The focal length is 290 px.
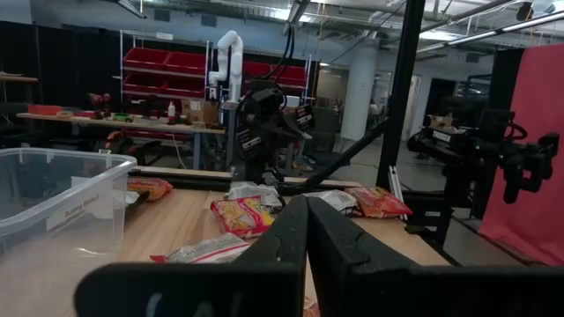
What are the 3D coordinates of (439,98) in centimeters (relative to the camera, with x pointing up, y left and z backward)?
(120.5, -296.7, -540.8)

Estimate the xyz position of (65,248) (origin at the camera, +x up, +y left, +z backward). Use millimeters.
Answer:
(-97, 241, -312)

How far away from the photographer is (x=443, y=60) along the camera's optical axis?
5.325 m

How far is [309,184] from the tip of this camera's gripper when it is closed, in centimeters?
69.2

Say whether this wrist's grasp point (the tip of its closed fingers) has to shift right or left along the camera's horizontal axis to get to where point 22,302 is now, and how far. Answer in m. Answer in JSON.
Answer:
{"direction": "left", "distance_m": 0.262}

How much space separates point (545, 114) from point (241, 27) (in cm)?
438.2

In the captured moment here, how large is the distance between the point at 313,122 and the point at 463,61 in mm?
6047

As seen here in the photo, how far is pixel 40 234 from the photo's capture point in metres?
0.263

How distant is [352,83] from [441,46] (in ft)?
5.767

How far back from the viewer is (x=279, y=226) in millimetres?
77

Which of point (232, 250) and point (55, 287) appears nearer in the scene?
point (55, 287)

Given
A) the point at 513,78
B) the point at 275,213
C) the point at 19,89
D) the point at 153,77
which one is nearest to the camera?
the point at 275,213

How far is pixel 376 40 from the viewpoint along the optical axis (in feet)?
17.363

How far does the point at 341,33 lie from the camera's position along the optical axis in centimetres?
522.4

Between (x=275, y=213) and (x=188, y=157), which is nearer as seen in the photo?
(x=275, y=213)

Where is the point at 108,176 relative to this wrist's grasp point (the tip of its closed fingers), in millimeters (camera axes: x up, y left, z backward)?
(0, 232, -249)

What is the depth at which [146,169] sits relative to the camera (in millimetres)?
845

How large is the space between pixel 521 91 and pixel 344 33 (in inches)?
131.88

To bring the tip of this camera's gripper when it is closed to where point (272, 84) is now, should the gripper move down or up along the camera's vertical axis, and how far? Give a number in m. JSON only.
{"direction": "up", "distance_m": 0.195}

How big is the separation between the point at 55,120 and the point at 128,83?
1.642m

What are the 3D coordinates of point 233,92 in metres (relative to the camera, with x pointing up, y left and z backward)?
(0.636, 0.472, -2.651)

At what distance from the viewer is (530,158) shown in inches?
23.08

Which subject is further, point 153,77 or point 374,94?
point 374,94

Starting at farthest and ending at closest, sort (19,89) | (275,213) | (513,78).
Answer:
(19,89), (513,78), (275,213)

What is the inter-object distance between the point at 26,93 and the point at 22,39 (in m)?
0.815

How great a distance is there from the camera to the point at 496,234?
2690 millimetres

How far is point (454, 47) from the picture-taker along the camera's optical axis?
17.416 ft
